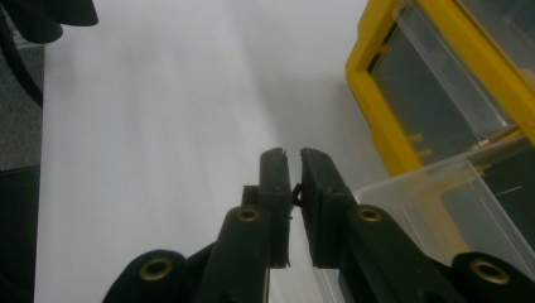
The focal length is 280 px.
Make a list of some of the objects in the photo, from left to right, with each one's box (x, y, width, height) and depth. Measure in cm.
- yellow storage organizer: [346, 0, 189, 174]; 20.0 cm
- clear plastic container: [370, 3, 146, 161]; 19.8 cm

